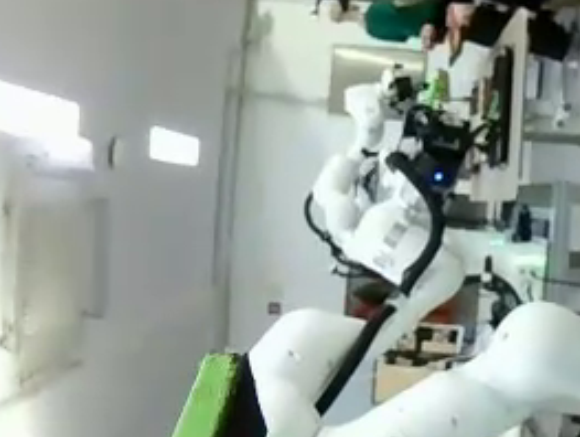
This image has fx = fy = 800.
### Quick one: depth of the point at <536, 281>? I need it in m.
About 2.486 m.

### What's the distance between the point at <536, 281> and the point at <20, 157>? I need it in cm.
About 192.2 cm.

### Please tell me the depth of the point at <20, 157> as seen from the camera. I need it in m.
About 2.958 m.

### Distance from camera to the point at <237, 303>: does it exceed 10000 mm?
No.

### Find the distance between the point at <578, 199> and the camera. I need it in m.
About 2.569 m.

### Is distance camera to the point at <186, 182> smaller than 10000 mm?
Yes.

